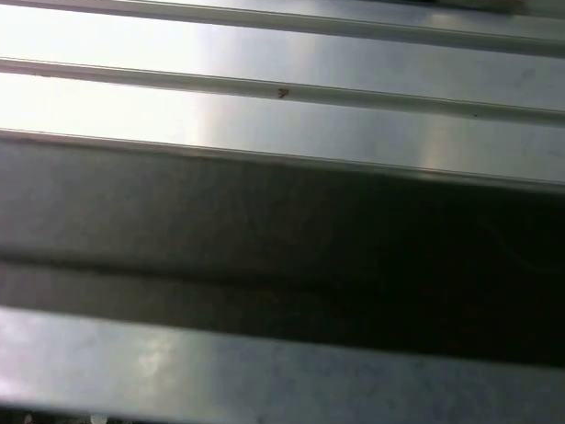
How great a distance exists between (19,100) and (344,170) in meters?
0.185

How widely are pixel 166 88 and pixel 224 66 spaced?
35 mm

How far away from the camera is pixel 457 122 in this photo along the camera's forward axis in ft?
0.671

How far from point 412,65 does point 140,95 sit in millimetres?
156

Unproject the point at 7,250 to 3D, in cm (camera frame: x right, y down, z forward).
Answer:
(-13.6, 1.9, 17.9)

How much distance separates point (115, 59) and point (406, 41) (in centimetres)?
16.5

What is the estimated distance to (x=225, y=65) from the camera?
0.207 metres

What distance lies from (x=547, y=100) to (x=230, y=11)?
0.616 ft

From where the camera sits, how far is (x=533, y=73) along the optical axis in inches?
8.10

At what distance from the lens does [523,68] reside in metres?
0.206

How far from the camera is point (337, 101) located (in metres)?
0.207

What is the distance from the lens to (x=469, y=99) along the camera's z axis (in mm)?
205

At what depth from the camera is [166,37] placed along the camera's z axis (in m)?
0.207

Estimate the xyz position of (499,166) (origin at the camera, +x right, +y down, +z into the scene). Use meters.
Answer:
(0.122, -0.025, 0.202)

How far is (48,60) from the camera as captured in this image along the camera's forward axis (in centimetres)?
20.2

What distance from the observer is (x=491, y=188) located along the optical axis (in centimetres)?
19.4

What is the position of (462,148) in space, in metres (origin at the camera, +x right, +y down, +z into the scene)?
(0.101, -0.036, 0.203)

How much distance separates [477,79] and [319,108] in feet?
0.301
